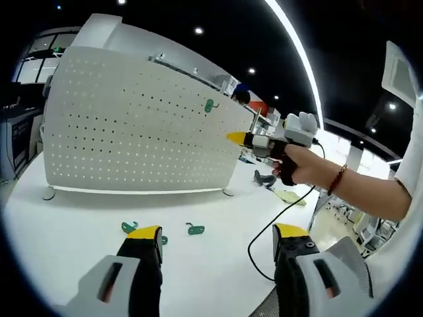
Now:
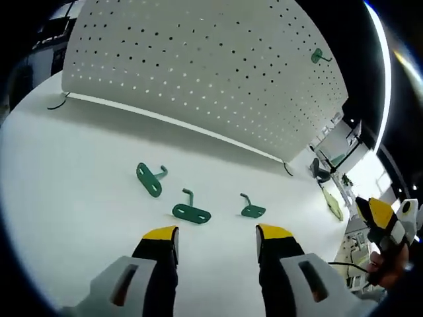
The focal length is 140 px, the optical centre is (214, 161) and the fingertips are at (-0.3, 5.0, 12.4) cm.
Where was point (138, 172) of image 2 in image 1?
[123, 228]
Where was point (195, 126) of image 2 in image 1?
[146, 191]
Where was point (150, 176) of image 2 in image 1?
[130, 228]
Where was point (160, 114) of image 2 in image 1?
[123, 190]
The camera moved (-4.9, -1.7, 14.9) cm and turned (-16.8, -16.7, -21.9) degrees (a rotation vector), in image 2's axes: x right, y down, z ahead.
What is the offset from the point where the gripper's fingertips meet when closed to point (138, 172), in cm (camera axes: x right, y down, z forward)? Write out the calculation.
In image 1: (123, 228)
Lens distortion: too large to triangulate
Depth by eye ≈ 14.9 cm
Right of the camera ≈ -9.1 cm
Down from the camera ≈ 1.3 cm
Offset = (right, down, depth) - fingertips = (-9.1, 1.3, 14.9) - (-0.3, 5.0, 12.4) = (-8.8, -3.7, 2.5) cm
Between the fingers? no
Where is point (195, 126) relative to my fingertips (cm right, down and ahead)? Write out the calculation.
In image 1: (146, 191)
Lens distortion: small
Without the rotation = (146, 191) rotated by (16.8, 16.7, 21.9) degrees = (192, 132)
Disparity in y = 132 - 126 = 6 px, too small to triangulate
Depth by eye ≈ 29.4 cm
Right of the camera ≈ -4.2 cm
Down from the camera ≈ -7.6 cm
Offset = (right, down, depth) - fingertips = (-4.2, -7.6, 29.4) - (-0.3, 5.0, 12.4) = (-3.9, -12.6, 17.0) cm
Between the fingers? no
